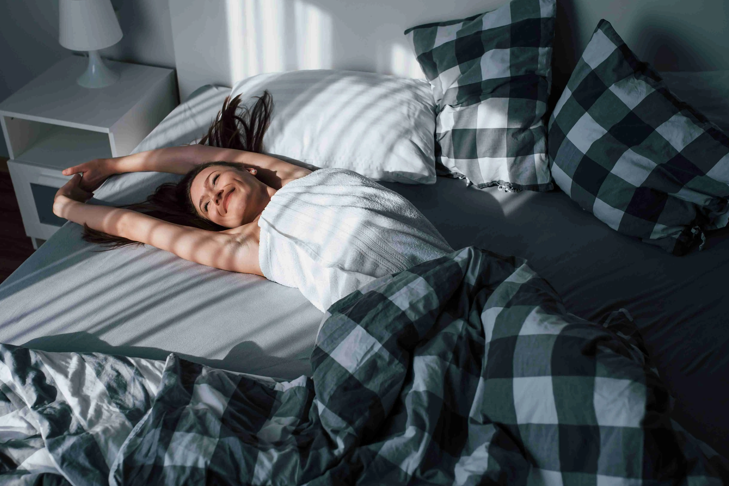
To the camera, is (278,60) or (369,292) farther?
(278,60)

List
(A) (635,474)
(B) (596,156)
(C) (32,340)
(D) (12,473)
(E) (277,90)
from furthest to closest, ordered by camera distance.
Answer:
(E) (277,90) > (B) (596,156) > (C) (32,340) > (D) (12,473) > (A) (635,474)

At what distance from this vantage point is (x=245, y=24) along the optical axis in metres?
2.05

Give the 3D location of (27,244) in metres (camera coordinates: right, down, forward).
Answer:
(-1.21, 0.00, 2.27)

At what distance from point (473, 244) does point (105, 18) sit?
4.65ft

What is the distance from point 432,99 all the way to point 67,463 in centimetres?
138

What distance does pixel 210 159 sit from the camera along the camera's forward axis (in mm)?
1723

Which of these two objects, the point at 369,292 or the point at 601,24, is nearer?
the point at 369,292

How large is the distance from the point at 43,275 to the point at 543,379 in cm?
115

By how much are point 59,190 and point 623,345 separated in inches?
59.6

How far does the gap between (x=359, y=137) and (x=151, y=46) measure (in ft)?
3.40

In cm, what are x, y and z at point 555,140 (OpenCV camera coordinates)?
(51, -28, 168)

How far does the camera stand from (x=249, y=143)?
1.82 metres

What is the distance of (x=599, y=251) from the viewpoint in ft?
5.00

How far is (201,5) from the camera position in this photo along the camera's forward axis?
6.69ft

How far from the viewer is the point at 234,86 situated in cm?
203

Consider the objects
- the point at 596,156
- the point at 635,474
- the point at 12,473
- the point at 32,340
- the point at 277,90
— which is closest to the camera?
the point at 635,474

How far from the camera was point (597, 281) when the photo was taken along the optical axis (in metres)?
1.43

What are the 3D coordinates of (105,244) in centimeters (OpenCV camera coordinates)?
(-64, 0, 155)

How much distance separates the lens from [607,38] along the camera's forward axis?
5.32 feet

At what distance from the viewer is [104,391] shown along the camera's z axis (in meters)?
1.12

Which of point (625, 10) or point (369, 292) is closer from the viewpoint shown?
point (369, 292)

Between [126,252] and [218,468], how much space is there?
0.76 meters
